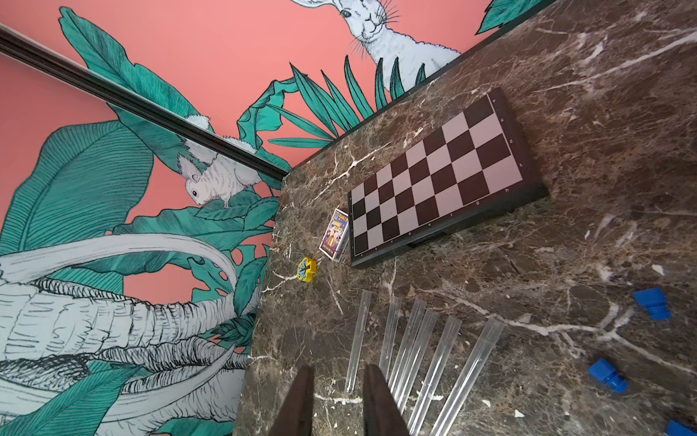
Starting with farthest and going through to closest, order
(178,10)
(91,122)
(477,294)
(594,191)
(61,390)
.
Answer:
(91,122) > (61,390) > (178,10) > (477,294) > (594,191)

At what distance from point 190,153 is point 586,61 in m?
0.828

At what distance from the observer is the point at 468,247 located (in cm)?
33.6

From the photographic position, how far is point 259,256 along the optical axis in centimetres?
80.6

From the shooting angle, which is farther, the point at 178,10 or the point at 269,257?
the point at 269,257

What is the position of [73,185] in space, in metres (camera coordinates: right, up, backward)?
(-0.609, 0.067, -0.546)

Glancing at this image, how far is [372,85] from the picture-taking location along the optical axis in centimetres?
54.7

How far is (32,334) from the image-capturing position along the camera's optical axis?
46.9 centimetres

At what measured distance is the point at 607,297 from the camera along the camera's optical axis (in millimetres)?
235

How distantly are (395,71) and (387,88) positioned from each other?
0.132 ft

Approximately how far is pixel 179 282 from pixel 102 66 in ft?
1.646

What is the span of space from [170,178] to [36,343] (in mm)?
406

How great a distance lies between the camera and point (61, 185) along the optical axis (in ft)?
1.750

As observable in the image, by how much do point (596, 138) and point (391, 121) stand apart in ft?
1.029

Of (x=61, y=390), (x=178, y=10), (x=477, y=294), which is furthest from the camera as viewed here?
(x=61, y=390)

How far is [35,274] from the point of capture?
485 millimetres

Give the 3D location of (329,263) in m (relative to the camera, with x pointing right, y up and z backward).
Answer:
(-0.042, -0.089, -0.540)

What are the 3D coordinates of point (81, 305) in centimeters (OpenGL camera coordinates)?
(-56.7, -17.4, -52.0)

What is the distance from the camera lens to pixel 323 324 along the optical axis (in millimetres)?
497

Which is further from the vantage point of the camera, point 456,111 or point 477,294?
point 456,111

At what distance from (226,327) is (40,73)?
68.8 cm

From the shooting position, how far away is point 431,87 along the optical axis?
0.467 m

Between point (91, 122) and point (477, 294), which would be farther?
point (91, 122)
